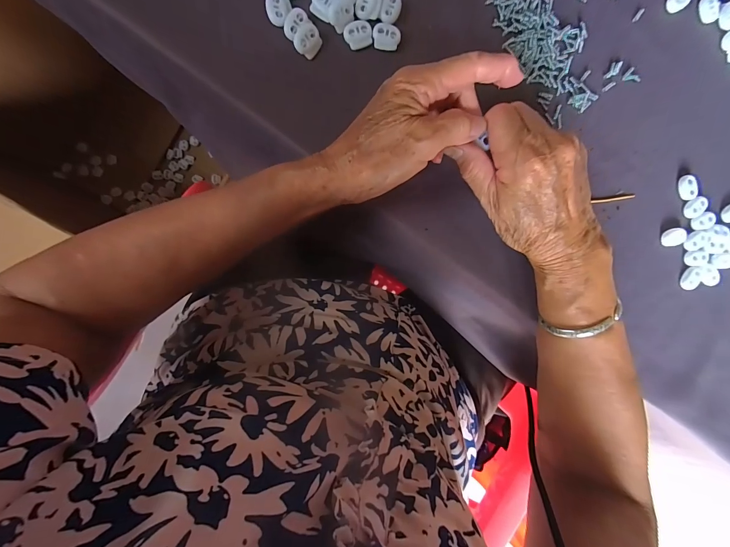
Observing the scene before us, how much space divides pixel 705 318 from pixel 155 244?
0.483m

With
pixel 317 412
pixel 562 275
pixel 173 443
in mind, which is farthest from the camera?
pixel 562 275

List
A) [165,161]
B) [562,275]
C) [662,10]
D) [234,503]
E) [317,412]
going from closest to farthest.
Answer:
[234,503]
[317,412]
[562,275]
[662,10]
[165,161]

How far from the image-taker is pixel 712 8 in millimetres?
291

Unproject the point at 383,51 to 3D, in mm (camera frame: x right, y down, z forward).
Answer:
(15, -177, 263)

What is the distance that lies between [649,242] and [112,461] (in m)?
0.433

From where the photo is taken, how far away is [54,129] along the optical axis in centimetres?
64.9

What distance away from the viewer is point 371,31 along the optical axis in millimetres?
258

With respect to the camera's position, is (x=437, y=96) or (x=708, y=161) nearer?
(x=437, y=96)

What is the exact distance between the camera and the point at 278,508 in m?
0.144

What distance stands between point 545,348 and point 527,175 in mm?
154

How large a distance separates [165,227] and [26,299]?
0.088 metres

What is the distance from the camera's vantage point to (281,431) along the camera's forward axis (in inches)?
7.13

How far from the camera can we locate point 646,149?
303mm

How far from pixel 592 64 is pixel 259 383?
375mm

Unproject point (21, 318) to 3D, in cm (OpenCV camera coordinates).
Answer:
(-20.3, 2.7, 19.4)

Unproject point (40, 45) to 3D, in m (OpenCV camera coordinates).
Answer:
(-0.551, -0.388, 0.559)

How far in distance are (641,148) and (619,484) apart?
0.288 m

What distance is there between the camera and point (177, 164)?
2.429 ft

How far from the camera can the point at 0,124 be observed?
0.571 m

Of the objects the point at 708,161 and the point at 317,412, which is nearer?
the point at 317,412

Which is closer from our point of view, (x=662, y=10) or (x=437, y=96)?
(x=437, y=96)

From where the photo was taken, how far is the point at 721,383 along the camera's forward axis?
12.78 inches
